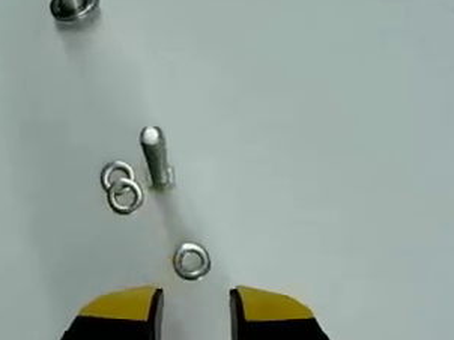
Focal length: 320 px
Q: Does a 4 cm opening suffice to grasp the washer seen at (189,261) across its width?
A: Yes
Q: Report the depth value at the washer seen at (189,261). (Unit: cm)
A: About 15.9 cm
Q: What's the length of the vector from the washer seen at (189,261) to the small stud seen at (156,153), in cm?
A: About 6.9 cm
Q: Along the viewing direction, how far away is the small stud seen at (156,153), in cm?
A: About 12.2 cm
